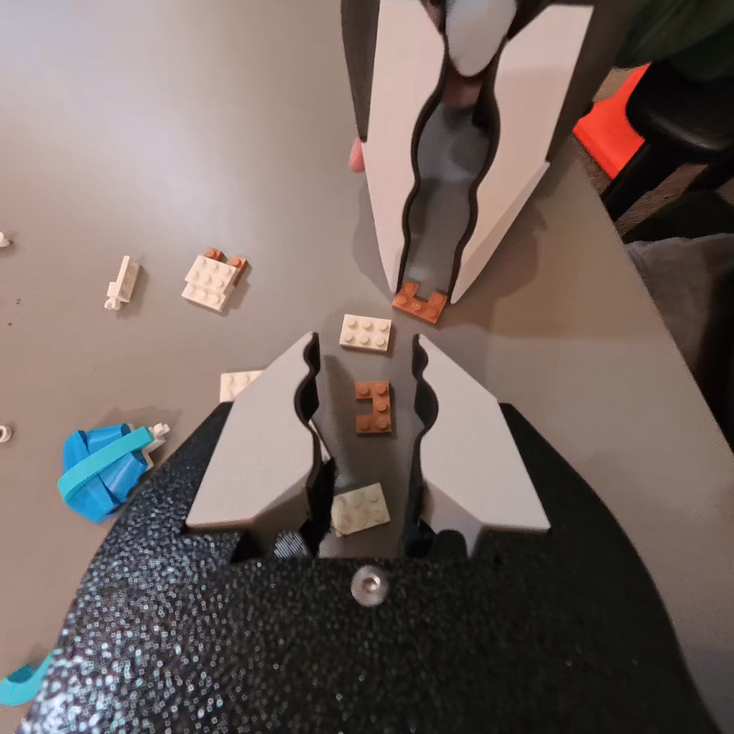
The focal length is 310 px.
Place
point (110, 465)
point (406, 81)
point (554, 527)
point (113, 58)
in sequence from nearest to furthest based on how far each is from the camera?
point (554, 527) → point (406, 81) → point (110, 465) → point (113, 58)

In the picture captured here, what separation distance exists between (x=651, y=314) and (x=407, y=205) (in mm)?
129

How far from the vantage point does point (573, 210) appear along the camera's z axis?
0.553 ft

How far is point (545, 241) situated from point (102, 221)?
0.841ft

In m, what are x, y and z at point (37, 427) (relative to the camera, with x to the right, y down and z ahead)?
(-0.167, 0.031, 0.159)

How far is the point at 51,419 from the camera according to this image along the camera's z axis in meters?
0.16

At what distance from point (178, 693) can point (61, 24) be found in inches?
16.40

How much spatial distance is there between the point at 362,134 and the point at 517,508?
0.14m

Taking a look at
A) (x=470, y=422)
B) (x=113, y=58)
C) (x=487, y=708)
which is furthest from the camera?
(x=113, y=58)

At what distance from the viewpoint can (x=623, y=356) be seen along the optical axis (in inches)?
5.80

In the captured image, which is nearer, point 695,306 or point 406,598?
point 406,598

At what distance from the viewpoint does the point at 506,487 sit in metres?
0.07

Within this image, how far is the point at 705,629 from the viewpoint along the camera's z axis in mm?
119

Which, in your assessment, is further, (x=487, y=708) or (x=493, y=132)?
(x=493, y=132)

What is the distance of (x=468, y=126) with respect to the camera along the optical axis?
7.38 inches

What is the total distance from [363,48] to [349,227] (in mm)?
73

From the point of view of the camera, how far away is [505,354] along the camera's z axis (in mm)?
152

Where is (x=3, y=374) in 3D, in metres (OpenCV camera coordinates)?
(-0.194, 0.004, 0.168)

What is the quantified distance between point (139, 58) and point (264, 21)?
0.304ft

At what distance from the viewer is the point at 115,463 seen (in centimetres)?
13.9

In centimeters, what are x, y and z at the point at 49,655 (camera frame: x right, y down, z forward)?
(-13.4, 12.2, 13.1)

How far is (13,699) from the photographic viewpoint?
0.12 metres

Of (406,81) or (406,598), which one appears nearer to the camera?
(406,598)
